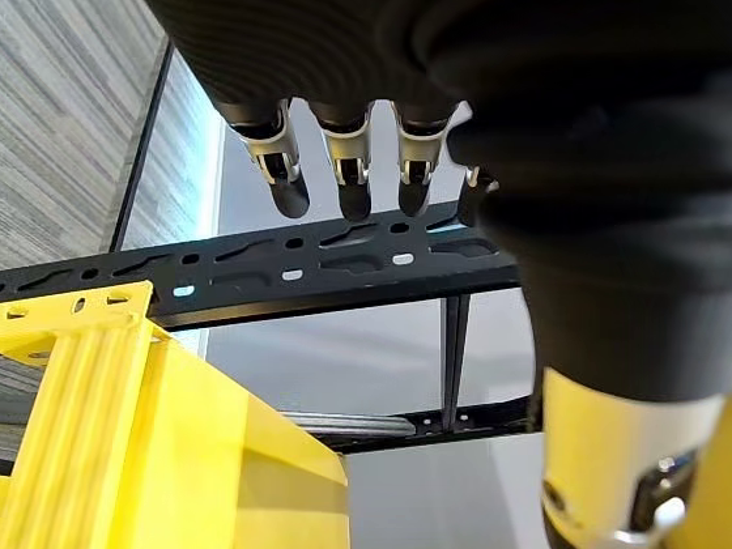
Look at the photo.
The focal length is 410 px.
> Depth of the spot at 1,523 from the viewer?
6.1 inches.
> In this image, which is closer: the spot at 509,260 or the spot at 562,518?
the spot at 562,518
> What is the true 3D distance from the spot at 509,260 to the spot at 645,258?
Roughly 6.5 inches.
